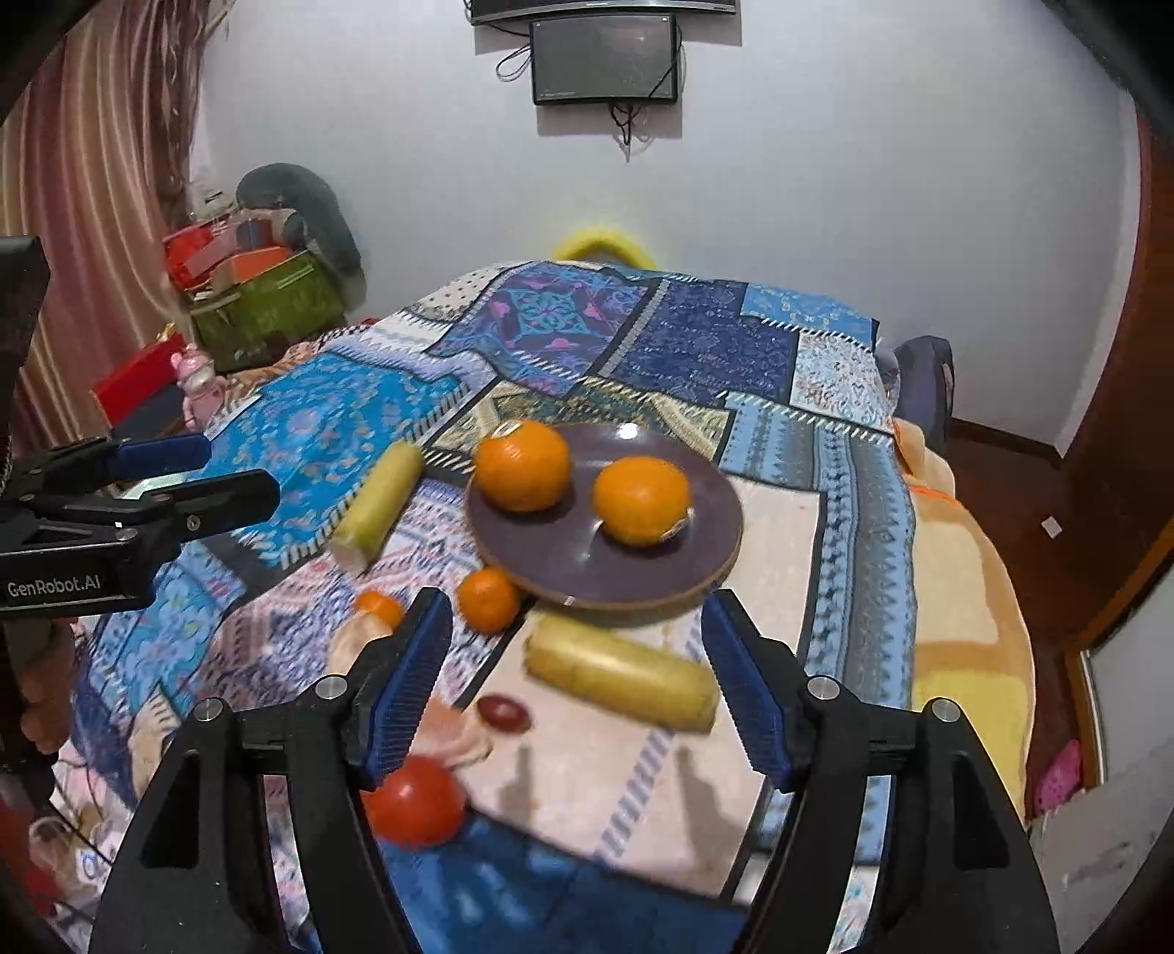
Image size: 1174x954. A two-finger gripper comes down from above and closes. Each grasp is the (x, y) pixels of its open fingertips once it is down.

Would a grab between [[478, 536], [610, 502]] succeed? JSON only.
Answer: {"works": false, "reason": "misses"}

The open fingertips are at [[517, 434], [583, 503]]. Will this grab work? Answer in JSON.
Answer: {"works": true}

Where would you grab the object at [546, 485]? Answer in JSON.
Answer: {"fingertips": [[462, 492], [582, 456]]}

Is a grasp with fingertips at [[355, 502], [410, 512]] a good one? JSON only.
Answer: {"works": true}

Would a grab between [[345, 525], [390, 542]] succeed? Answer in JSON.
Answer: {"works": true}

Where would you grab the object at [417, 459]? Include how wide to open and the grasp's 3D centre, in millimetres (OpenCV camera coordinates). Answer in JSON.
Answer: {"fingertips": [[344, 509], [400, 545]], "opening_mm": 68, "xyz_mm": [-147, 29, 308]}

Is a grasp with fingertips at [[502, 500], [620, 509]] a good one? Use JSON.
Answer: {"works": false, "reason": "finger_hits_object"}

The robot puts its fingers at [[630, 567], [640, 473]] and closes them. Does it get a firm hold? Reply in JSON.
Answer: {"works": true}

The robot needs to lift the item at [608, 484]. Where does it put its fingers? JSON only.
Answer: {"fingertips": [[577, 509], [700, 523]]}

